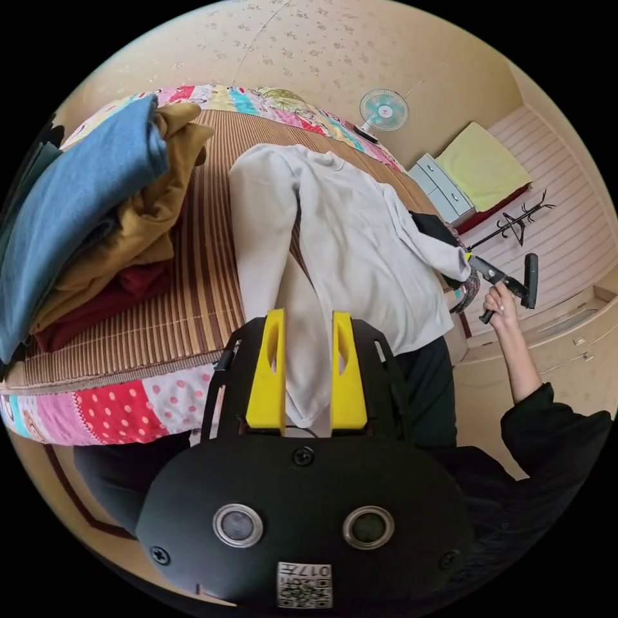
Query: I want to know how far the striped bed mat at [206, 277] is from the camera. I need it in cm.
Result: 27.9
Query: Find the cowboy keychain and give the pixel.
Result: Not found
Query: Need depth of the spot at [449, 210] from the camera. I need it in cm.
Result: 200.0
